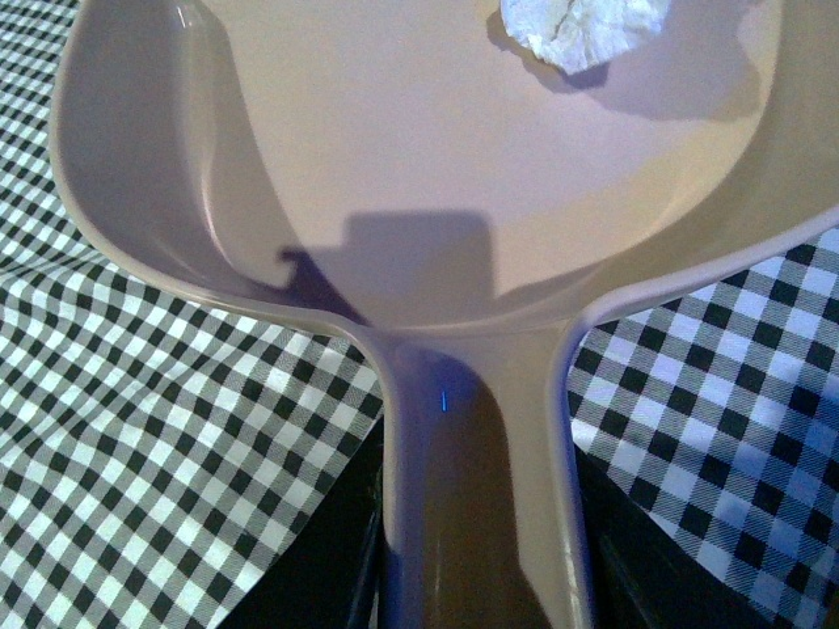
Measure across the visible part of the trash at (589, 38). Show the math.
Actual span ~ 4.1 cm
Endpoints: (511, 38), (650, 38)
Apparent span = 650 - 511 = 139 px
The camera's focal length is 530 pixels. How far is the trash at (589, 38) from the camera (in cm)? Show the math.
Depth = focal length * actual span / apparent span = 530 * 4.1 / 139 = 15.6 cm
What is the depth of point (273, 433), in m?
0.255
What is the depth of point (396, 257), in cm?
16.1
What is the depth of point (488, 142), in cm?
16.4
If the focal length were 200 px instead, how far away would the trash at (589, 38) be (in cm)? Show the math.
Depth = focal length * actual span / apparent span = 200 * 4.1 / 139 = 5.9 cm
